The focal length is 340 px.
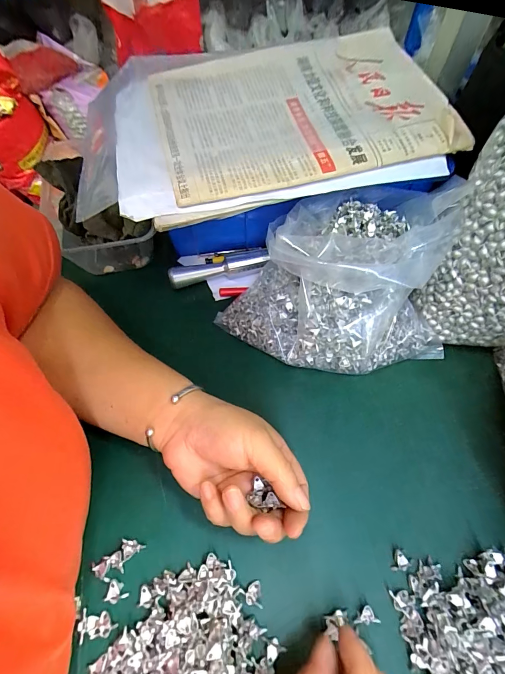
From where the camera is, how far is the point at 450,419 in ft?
0.98

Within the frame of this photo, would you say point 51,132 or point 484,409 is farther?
point 51,132

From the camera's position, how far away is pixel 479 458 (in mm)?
287

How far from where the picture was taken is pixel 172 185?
286 mm

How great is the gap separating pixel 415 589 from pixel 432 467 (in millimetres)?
89

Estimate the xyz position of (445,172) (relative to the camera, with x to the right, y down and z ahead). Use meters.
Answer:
(0.176, -0.150, 0.307)

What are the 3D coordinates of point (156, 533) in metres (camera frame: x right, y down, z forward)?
(-0.074, 0.150, 0.259)

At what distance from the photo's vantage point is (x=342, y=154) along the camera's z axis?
11.90 inches

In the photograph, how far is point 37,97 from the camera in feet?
4.78

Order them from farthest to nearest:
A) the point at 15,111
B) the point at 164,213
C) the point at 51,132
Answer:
the point at 51,132, the point at 15,111, the point at 164,213

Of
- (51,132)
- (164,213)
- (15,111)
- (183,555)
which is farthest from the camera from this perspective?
(51,132)

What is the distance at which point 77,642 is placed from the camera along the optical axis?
0.741 ft

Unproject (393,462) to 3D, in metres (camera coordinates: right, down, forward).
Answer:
(0.120, 0.106, 0.286)

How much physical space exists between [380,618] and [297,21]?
1.56 m

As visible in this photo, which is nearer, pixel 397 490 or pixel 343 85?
pixel 397 490

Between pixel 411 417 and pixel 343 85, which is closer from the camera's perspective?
pixel 411 417

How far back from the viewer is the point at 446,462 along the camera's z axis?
0.933ft

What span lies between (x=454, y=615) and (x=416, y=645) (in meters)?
0.03

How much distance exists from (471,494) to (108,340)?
1.047ft

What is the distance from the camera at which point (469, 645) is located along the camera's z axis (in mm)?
216

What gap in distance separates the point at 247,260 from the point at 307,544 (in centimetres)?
26.3

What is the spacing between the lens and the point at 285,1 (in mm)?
1004

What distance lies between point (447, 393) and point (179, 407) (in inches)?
9.40
